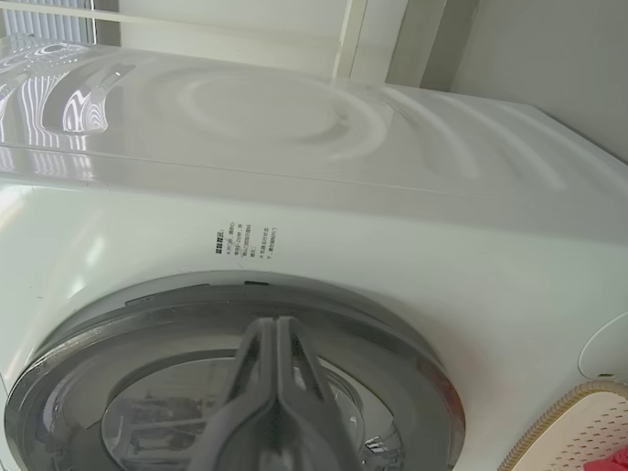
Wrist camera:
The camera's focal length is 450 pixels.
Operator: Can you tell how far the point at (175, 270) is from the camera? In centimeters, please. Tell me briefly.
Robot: From the viewpoint of this photo, the point at (175, 270) is 38.3 cm away.
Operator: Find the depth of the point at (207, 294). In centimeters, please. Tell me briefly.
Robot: The point at (207, 294) sits 36.3 cm from the camera.
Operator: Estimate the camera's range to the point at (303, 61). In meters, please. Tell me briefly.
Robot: The point at (303, 61) sits 1.335 m from the camera.
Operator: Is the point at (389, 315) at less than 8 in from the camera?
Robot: No.
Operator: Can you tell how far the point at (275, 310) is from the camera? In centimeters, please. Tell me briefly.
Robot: The depth of the point at (275, 310) is 35.7 cm.
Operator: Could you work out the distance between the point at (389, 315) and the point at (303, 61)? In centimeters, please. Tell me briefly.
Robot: Measured point to point, the point at (389, 315) and the point at (303, 61) are 108.8 cm apart.
